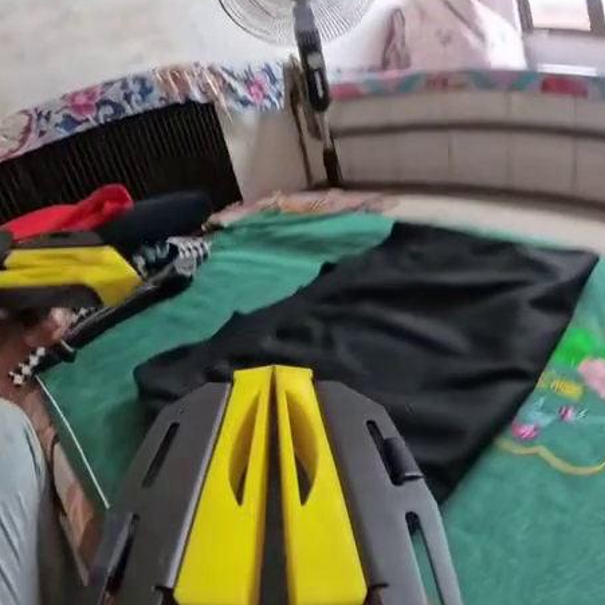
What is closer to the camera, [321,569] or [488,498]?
[321,569]

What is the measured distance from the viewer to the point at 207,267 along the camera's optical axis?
105.7 cm

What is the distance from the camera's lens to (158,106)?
1344 mm

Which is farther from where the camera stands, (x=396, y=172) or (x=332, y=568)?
(x=396, y=172)

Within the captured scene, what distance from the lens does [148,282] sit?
2.914ft

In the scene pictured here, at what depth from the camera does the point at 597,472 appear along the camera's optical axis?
312 mm

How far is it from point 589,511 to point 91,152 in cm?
158.7

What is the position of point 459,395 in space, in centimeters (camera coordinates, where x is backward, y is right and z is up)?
(-41.9, 18.9, -10.4)

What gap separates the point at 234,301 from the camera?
0.828 metres

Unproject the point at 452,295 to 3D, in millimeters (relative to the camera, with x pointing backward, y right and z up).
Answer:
(-609, 251, 18)

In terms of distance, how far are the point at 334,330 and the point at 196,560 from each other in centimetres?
53.8

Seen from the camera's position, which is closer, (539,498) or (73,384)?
(539,498)

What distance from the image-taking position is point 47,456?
0.513m

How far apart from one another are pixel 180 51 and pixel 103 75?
0.392 m

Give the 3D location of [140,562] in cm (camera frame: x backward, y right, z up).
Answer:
(-5.4, -3.0, -4.7)

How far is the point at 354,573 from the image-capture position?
2.18 inches

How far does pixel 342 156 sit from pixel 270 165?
40.8 centimetres

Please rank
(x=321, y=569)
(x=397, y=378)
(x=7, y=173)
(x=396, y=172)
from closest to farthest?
(x=321, y=569) → (x=397, y=378) → (x=7, y=173) → (x=396, y=172)

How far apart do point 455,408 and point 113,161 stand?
1.391 meters

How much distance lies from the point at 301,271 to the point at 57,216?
593 millimetres

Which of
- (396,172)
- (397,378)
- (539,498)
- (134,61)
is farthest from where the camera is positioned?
(396,172)

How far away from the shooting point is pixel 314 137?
2.104m

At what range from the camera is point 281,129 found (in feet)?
6.574
